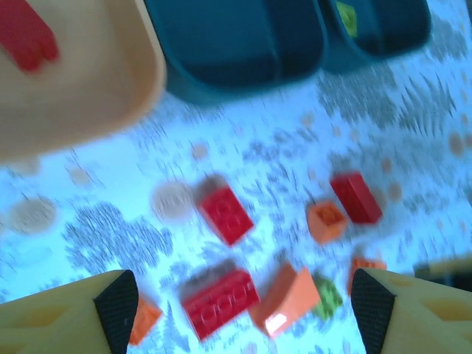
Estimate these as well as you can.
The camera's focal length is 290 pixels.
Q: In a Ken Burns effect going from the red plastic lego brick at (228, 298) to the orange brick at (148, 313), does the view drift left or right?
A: Left
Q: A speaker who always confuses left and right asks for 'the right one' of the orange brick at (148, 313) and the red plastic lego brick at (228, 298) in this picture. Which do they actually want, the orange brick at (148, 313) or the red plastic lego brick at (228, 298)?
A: The orange brick
